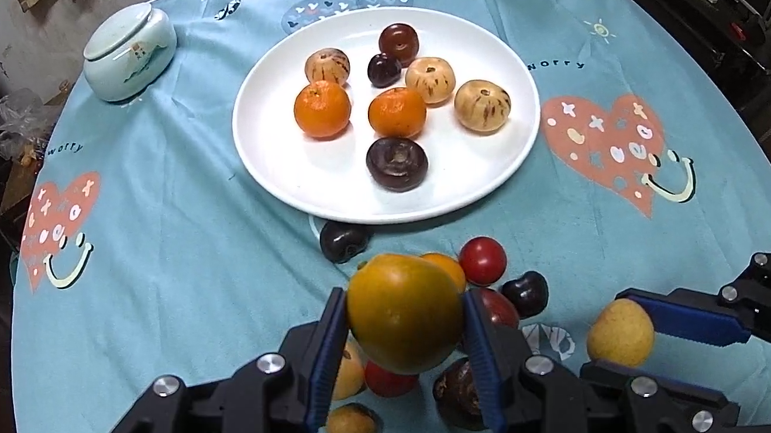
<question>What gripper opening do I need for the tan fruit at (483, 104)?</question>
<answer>4.4 cm</answer>
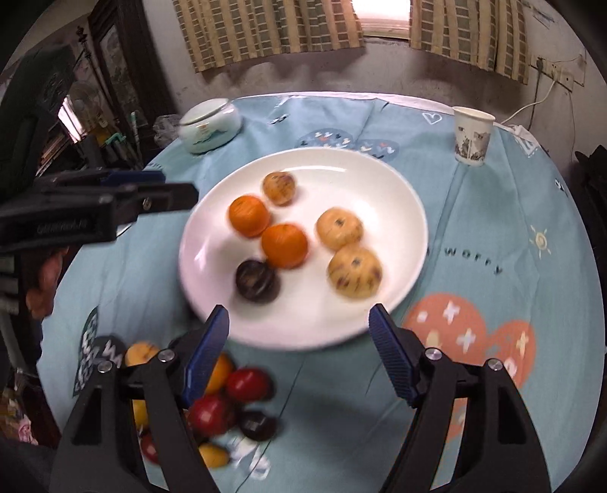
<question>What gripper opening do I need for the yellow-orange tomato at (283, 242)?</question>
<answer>4.0 cm</answer>
